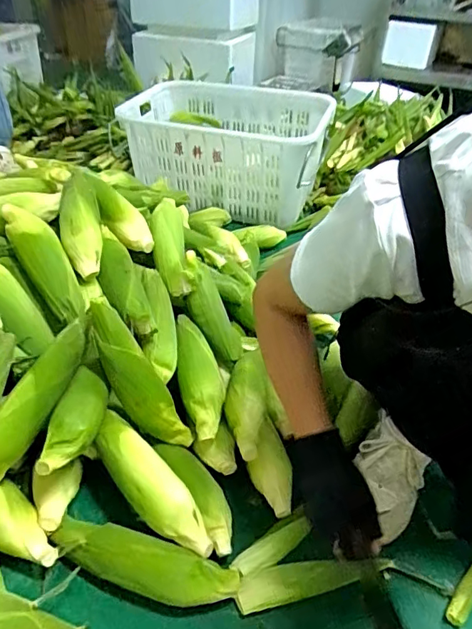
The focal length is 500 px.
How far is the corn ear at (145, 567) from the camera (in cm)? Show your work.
Endpoints: (54, 532), (235, 597)
Physical span ~ 24.2 cm
Span in the image = sqrt((235 - 54)**2 + (597 - 532)**2) = 192 px
Depth = focal length * physical span / span in the image = 500 * 24.2 / 192 = 63.0 cm
